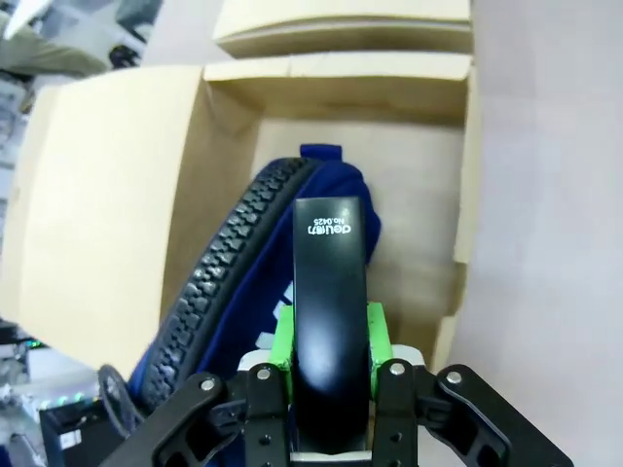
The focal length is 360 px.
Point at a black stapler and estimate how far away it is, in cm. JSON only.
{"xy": [331, 291], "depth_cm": 12.5}
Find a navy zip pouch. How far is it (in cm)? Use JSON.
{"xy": [254, 282], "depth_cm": 16.1}
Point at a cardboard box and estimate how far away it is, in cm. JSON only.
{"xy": [117, 213], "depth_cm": 23.4}
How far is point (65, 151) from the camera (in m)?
0.247
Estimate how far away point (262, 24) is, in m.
0.207
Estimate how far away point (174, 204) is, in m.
0.233
